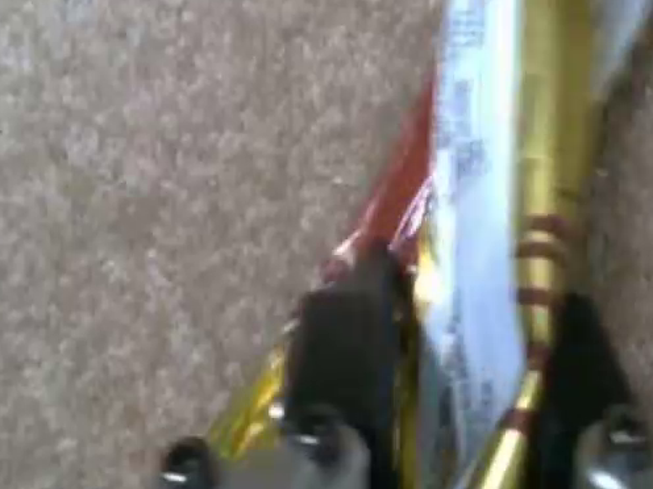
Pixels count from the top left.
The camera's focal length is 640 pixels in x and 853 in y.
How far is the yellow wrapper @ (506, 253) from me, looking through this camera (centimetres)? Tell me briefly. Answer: Approximately 9.7 cm.
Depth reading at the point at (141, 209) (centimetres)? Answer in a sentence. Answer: I'd say 14.5 cm.
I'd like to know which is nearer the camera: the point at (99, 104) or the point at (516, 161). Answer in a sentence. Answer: The point at (516, 161) is in front.
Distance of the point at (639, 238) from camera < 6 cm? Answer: no
